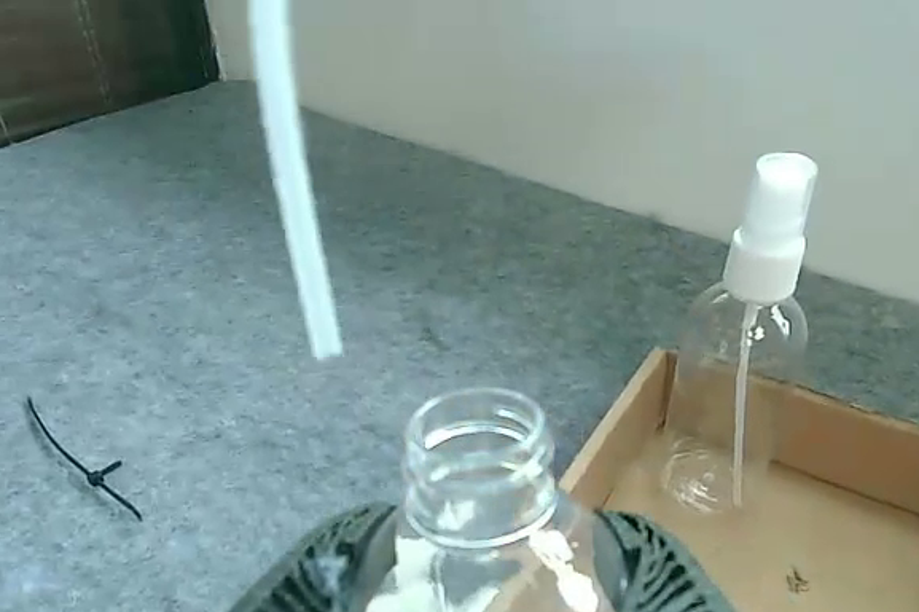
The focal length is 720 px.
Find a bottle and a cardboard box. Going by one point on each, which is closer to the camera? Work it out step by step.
Bottle: at (744, 341), depth: about 23.9 cm
Cardboard box: at (864, 569), depth: about 27.2 cm
Comparison: 23.9 < 27.2
Answer: bottle
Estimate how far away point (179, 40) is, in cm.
64.7
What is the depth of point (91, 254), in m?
0.436
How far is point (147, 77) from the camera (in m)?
0.641
